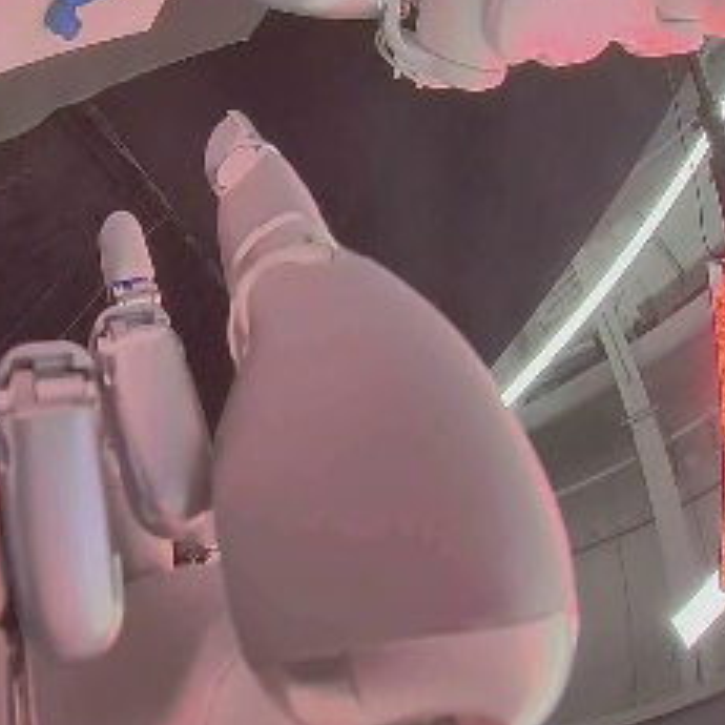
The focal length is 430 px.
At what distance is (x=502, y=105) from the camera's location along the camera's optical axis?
1.087 meters

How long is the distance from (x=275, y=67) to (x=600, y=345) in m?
2.640

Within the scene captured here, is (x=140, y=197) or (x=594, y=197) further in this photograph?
(x=594, y=197)

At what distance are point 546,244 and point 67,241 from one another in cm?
128.7

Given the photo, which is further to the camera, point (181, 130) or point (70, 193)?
point (181, 130)

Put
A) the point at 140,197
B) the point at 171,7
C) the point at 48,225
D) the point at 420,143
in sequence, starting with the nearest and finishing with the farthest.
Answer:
the point at 171,7 < the point at 48,225 < the point at 140,197 < the point at 420,143

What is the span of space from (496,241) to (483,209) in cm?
8.8

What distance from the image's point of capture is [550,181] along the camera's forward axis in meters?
1.204

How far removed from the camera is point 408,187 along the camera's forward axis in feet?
3.634

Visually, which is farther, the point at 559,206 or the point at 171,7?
the point at 559,206

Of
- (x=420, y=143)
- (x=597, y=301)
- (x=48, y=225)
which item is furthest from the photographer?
(x=597, y=301)

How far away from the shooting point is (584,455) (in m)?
2.681

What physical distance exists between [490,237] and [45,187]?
1.130 m

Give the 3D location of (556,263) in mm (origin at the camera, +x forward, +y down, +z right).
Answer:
(1301, -234, 623)

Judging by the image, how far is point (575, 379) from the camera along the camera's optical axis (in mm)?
2799

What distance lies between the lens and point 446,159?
1.104m

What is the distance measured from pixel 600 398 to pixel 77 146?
304.6cm

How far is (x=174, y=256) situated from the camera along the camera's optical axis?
31.79 inches

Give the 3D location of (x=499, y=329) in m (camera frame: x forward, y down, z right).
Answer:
(1.329, -0.076, 0.431)

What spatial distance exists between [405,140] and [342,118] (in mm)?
174

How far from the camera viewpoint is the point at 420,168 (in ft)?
3.598

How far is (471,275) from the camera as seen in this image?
1242mm

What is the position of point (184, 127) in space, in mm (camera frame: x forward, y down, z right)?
(819, -418, -379)
